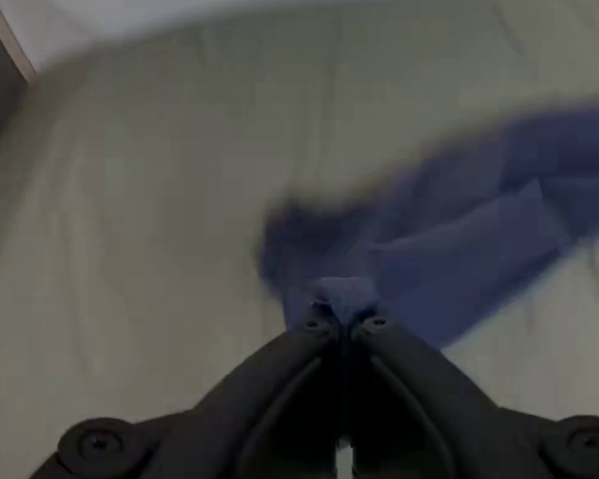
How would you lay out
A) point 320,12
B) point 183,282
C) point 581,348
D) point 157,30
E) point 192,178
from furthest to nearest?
1. point 157,30
2. point 320,12
3. point 192,178
4. point 183,282
5. point 581,348

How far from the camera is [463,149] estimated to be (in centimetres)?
30.4

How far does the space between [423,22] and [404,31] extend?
45mm

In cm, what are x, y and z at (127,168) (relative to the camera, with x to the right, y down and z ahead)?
(-19.7, -7.2, 36.5)

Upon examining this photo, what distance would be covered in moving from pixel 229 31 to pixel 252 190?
0.328 meters

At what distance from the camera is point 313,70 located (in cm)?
39.7

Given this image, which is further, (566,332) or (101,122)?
(101,122)

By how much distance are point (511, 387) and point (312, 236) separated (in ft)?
0.635

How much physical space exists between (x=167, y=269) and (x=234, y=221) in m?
0.073

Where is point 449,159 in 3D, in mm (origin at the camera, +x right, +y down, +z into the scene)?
(140, -72, 301)

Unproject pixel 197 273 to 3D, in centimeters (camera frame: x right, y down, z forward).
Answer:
(-8.5, 3.0, 29.1)

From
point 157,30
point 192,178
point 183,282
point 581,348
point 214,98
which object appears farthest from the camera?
point 157,30

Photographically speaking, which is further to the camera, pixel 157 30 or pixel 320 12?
pixel 157 30

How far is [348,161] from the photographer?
32.2 cm

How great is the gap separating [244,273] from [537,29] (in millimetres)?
546

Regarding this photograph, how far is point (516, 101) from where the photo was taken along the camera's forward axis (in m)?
0.323

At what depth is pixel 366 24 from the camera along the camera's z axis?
43.5 cm

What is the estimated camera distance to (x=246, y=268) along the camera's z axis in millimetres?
287

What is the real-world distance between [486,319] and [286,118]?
0.277 metres

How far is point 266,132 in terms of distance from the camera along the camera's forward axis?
35.7cm

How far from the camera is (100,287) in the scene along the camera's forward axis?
29.8 cm

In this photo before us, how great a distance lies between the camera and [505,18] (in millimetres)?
406

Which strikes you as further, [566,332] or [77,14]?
[77,14]
